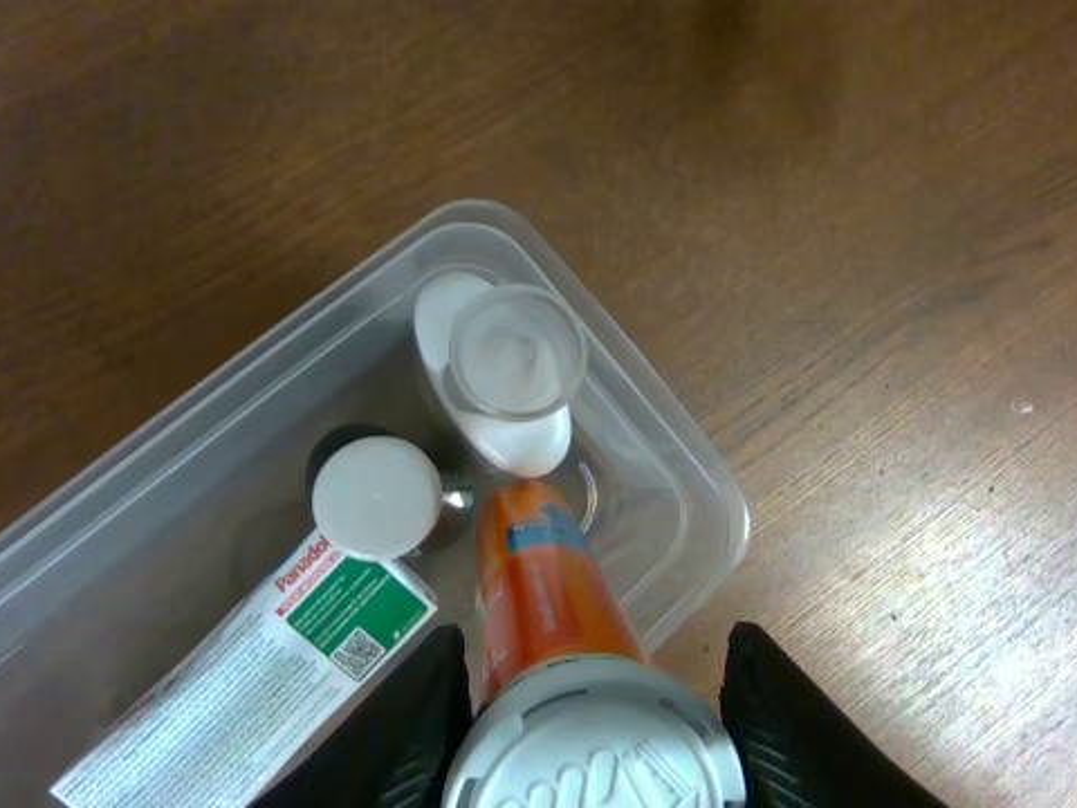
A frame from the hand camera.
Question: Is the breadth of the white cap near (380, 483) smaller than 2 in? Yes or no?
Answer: Yes

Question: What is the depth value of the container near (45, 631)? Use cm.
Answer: 25.8 cm

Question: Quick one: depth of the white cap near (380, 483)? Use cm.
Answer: 17.5 cm

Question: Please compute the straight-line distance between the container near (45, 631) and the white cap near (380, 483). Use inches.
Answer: 7.1 in

